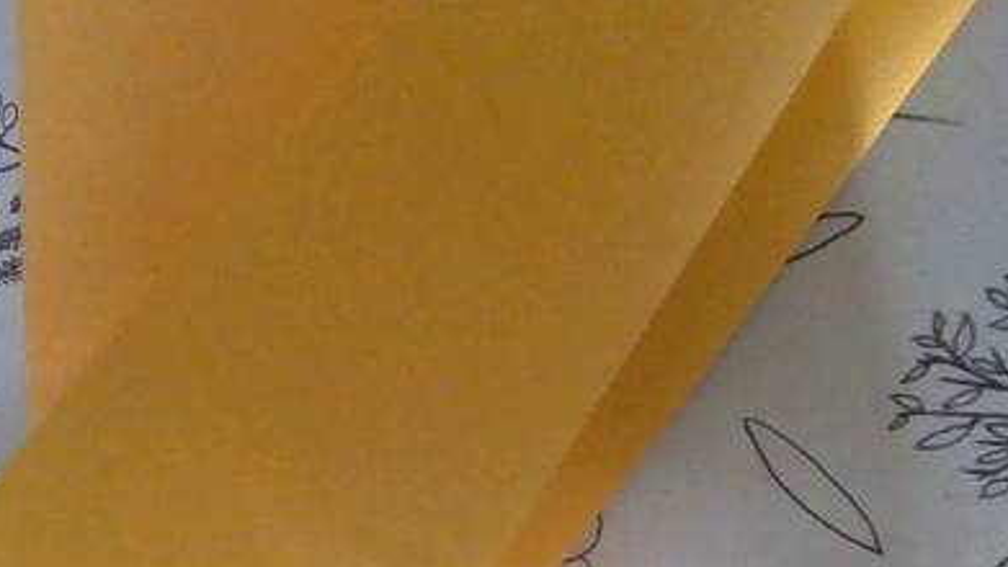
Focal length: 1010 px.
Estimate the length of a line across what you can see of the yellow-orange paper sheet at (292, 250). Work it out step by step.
Physical size ≈ 7.0 cm
Edge pixels: (24, 54), (614, 487)
Size in pixels = √((614 − 24)² + (487 − 54)²) = 732 px
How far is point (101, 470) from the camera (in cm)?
8.4
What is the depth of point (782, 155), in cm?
7.0
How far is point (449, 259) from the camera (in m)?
0.072
